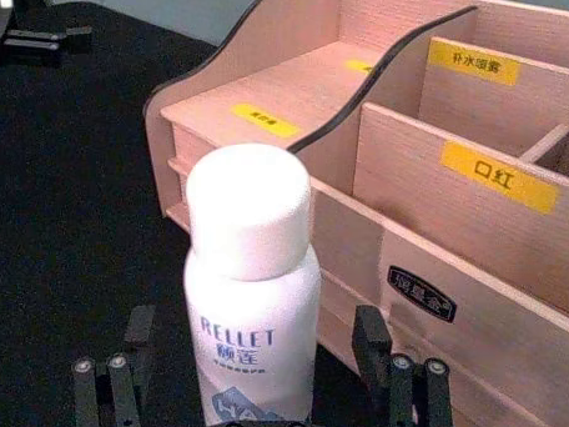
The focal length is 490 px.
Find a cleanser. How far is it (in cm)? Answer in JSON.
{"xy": [251, 279], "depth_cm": 13.9}
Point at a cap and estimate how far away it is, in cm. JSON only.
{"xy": [248, 195], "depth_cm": 13.4}
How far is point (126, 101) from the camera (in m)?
0.518
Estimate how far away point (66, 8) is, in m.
0.831
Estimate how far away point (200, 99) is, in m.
0.322
